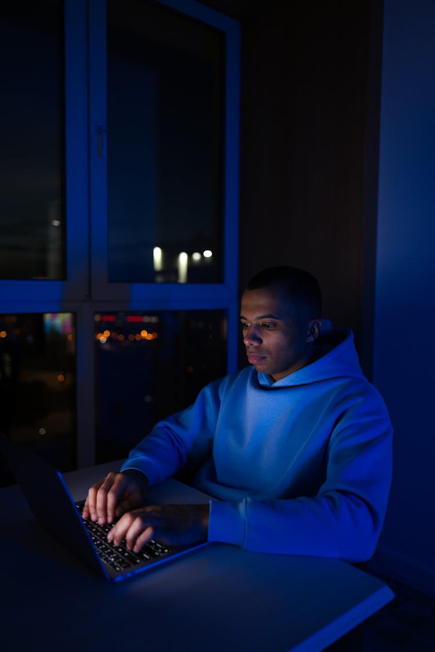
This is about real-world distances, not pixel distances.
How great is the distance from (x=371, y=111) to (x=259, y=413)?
1502mm

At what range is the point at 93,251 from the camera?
7.37 ft

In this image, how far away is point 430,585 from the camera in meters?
2.06

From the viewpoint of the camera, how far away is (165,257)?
2562 millimetres

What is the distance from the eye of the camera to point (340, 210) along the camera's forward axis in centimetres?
224

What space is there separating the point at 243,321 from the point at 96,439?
1203mm

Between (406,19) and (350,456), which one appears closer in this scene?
(350,456)

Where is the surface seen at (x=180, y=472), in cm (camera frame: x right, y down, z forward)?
(-12, 49, 161)

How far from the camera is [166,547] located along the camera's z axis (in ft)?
3.36

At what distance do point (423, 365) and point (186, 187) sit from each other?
4.99 feet

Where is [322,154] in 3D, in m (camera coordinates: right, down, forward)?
(0.50, -0.82, 2.30)

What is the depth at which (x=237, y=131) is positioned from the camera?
8.91 ft

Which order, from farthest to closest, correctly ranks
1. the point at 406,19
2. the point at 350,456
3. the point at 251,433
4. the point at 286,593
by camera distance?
1. the point at 406,19
2. the point at 251,433
3. the point at 350,456
4. the point at 286,593

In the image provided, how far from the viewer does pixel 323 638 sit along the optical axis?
78 cm

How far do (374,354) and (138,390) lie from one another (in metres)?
1.23

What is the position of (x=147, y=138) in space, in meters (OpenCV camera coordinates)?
(-0.36, -0.96, 2.48)

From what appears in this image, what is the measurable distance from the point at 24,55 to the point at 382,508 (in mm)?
2267

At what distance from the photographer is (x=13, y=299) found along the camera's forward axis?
6.70 ft

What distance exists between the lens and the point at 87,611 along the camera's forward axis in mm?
828

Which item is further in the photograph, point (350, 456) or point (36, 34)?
point (36, 34)

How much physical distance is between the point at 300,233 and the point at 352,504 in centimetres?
160

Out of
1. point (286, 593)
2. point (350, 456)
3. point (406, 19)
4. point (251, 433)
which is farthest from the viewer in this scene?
point (406, 19)

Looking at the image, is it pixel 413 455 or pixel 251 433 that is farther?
pixel 413 455
